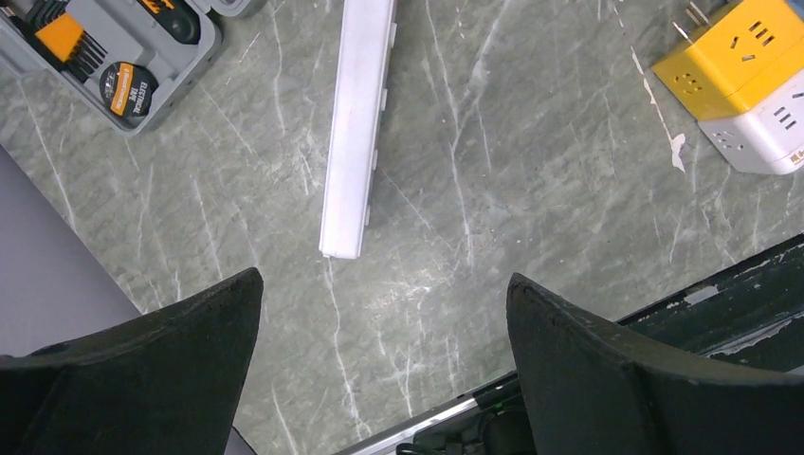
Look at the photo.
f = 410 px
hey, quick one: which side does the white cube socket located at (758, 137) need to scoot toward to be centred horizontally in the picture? left
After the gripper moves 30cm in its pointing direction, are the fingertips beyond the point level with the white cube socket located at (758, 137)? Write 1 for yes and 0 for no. 1
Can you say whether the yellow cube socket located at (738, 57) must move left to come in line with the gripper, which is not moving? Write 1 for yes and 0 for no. 1
